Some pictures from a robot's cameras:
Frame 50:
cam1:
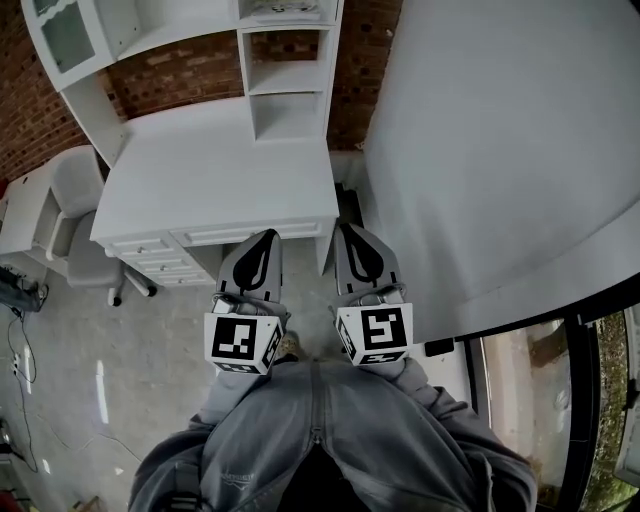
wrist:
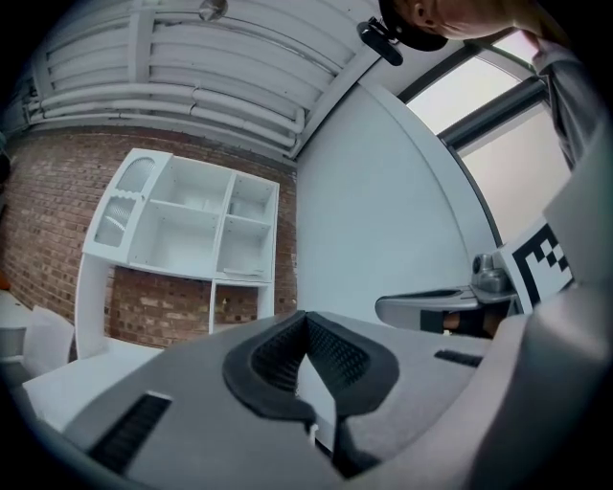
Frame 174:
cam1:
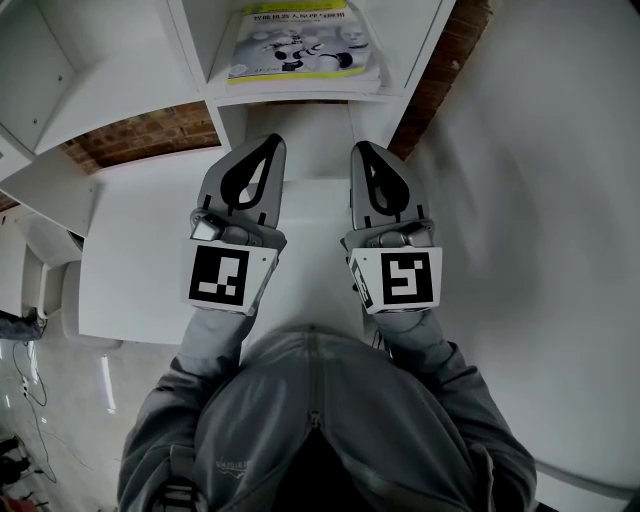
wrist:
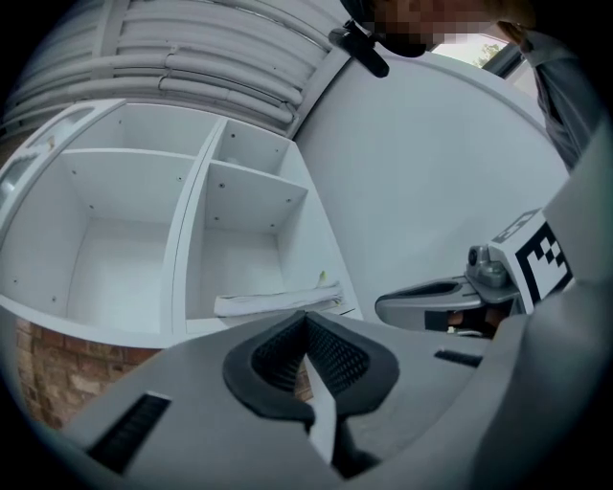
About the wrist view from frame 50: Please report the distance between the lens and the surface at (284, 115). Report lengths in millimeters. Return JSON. {"result_mm": 1266}
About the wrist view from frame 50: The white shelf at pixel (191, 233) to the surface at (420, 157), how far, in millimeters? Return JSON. {"result_mm": 1313}
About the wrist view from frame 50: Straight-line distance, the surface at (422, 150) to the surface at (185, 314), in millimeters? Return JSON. {"result_mm": 1571}
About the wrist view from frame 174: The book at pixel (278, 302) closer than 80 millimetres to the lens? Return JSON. {"result": false}
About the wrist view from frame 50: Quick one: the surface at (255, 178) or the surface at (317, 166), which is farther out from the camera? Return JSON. {"result": "surface at (317, 166)"}
